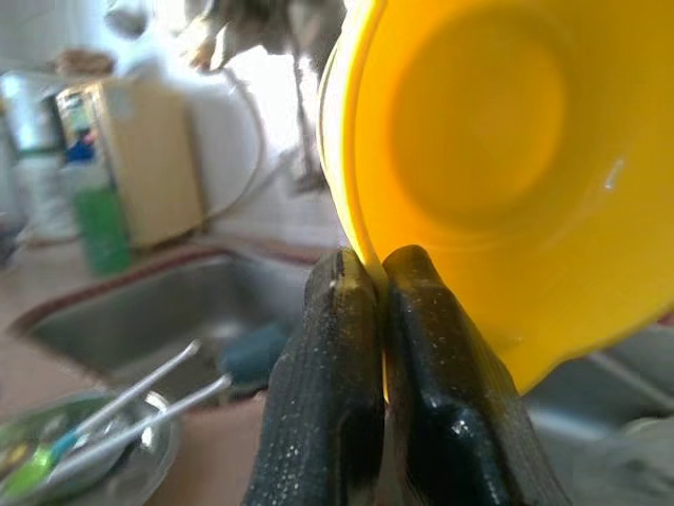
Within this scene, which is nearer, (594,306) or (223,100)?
(594,306)

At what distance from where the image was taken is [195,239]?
786 mm

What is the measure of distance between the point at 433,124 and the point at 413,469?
0.097 m

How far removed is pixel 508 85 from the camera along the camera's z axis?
0.130 metres

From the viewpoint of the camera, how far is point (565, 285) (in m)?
0.139

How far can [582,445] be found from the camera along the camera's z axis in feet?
1.393

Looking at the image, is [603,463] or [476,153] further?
[603,463]

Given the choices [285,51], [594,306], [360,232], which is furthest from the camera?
[285,51]

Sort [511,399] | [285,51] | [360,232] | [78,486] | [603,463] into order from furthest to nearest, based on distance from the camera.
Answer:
[285,51] → [603,463] → [78,486] → [360,232] → [511,399]

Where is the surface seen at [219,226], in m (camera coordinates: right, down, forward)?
(-0.226, -0.041, 0.832)

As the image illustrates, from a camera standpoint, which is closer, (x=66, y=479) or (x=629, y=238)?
(x=629, y=238)

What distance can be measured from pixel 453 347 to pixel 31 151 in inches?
39.47

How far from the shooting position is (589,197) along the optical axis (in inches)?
5.60

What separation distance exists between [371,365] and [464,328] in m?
0.016

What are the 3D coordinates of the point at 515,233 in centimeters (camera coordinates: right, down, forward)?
(6.2, -0.5, 14.7)

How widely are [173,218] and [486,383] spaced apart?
76.9cm

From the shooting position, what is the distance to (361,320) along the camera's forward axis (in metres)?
0.068

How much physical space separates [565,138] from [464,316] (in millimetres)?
101

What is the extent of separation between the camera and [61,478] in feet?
0.782

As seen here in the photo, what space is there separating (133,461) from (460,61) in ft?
0.853

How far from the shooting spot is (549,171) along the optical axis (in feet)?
0.472

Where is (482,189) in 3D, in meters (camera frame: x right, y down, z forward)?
(0.049, -0.019, 0.142)

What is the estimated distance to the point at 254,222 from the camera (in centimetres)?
77.5
